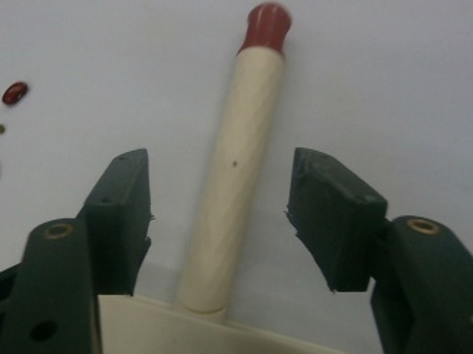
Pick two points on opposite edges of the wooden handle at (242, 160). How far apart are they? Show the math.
Physical size ≈ 2.1 cm
Edge pixels: (214, 153), (261, 165)
Size in the image = √((261 − 214)² + (165 − 153)²) = 49 px
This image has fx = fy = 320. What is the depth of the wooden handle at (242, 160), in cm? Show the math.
Distance = focal length × physical size ÷ size in the image = 320 × 2.1 ÷ 49 = 13.7 cm
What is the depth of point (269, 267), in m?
0.135
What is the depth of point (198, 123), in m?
0.162
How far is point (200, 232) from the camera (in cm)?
12.7
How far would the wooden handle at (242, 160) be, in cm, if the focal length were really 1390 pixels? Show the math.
Distance = focal length × physical size ÷ size in the image = 1390 × 2.1 ÷ 49 = 59.6 cm
